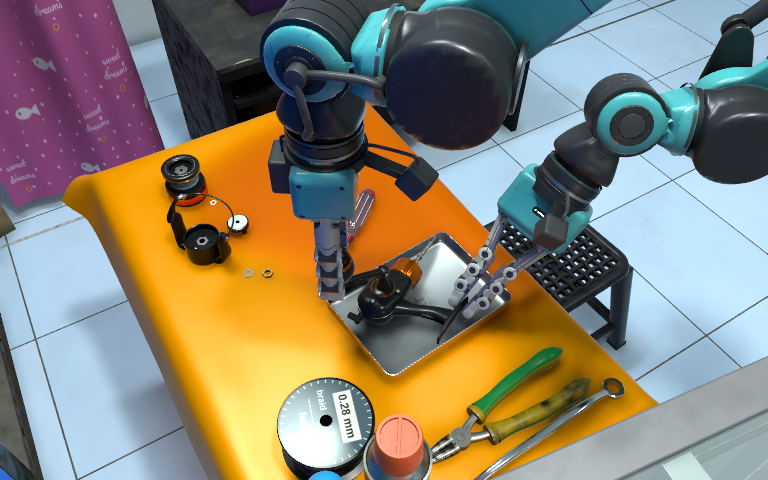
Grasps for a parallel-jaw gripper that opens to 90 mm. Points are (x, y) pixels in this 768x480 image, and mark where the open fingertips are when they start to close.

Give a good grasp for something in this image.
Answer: [[175, 265], [234, 224]]

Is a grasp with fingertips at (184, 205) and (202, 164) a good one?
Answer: Yes

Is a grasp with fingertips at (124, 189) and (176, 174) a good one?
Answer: No

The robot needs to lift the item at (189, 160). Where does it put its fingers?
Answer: [[159, 190], [211, 177]]

